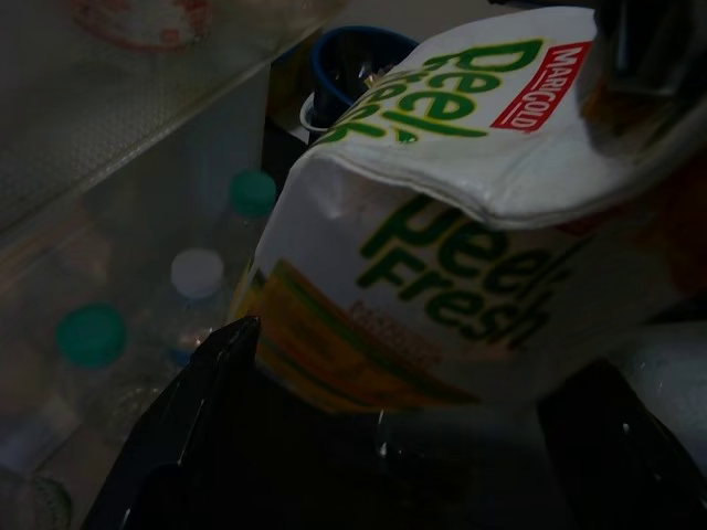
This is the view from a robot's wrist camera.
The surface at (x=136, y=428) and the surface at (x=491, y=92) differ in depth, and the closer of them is the surface at (x=136, y=428).
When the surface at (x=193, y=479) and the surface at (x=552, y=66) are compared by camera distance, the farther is the surface at (x=552, y=66).
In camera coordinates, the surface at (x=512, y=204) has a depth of 6.1 centimetres.
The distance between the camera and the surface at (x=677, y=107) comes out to 6.7 centimetres.
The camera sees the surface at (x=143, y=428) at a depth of 7.4 centimetres.
